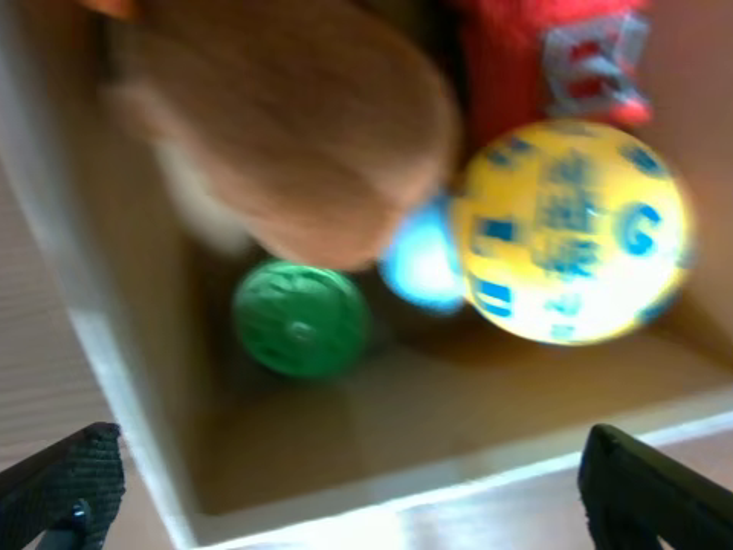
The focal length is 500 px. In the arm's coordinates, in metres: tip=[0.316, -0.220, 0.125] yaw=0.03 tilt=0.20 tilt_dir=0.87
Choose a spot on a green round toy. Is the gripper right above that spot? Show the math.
Green round toy: at (298, 306)
Where the gripper would land: (305, 281)
Gap right in the picture: about -0.003 m
Gap up in the picture: about -0.011 m
Picture right, in the arm's axes = (cos(yaw), sin(yaw)) = (cos(0.03), sin(0.03)) = (1.000, 0.030)
Picture up, in the arm's axes = (-sin(yaw), cos(yaw)) = (-0.030, 1.000)
Move = gap right * picture right + gap up * picture up = -0.003 * (1.000, 0.030) + (-0.011) * (-0.030, 1.000) = (-0.003, -0.011) m
New position = tip + move = (0.316, -0.220) + (-0.003, -0.011) = (0.313, -0.231) m
Length of the move = sqrt((-0.003)^2 + (-0.011)^2) = 0.011 m
Lined up (within 0.02 m)? 0.011 < 0.02, so yes
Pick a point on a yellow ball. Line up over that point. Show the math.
Yellow ball: at (573, 219)
Where the gripper would land: (305, 281)
Gap right in the picture: about 0.063 m
Gap up in the picture: about 0.037 m
Picture right, in the arm's axes = (cos(yaw), sin(yaw)) = (cos(0.03), sin(0.03)) = (1.000, 0.030)
Picture up, in the arm's axes = (-sin(yaw), cos(yaw)) = (-0.030, 1.000)
Move = gap right * picture right + gap up * picture up = 0.063 * (1.000, 0.030) + 0.037 * (-0.030, 1.000) = (0.062, 0.039) m
New position = tip + move = (0.316, -0.220) + (0.062, 0.039) = (0.378, -0.181) m
Length of the move = sqrt(0.062^2 + 0.039^2) = 0.073 m
Lined up before moving (within 0.02 m)? 0.073 >= 0.02, so no
